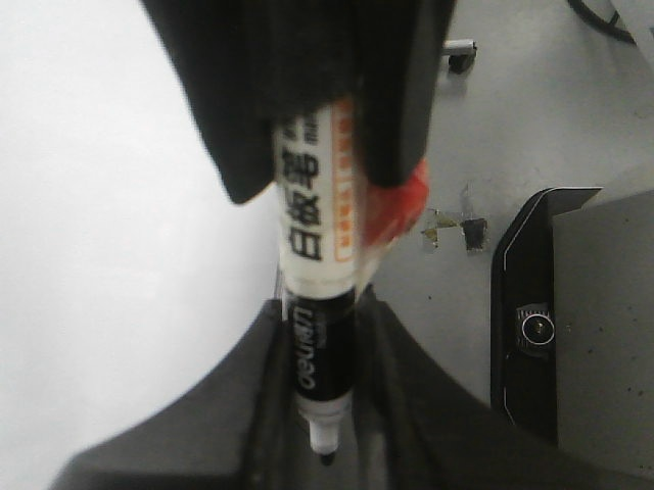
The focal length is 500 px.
Give me the range from the camera to pixel [281, 339]. Use a full sentence.
Pixel [281, 339] lies at roughly 4.1 inches from the camera.
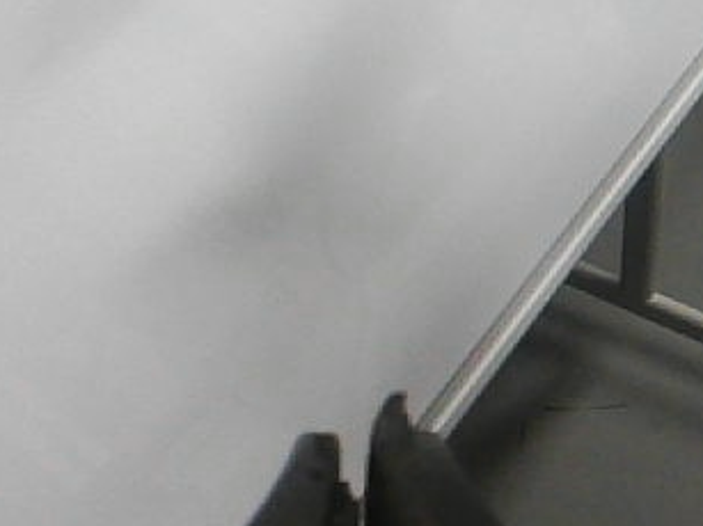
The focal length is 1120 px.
Give me the range from the camera to pixel [255, 24]. Use a full sentence.
Pixel [255, 24] lies at roughly 18.0 inches from the camera.
